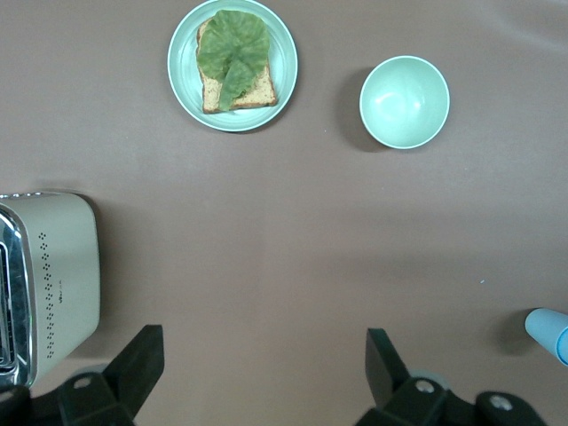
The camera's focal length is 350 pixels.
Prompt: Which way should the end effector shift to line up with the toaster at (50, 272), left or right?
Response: Easy: left.

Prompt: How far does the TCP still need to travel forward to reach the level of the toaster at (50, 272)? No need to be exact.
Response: 27 centimeters ahead.

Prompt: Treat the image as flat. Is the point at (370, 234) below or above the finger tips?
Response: In the image, the point at (370, 234) is above the finger tips.

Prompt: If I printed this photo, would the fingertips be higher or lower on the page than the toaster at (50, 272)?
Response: The fingertips are lower in the photo.

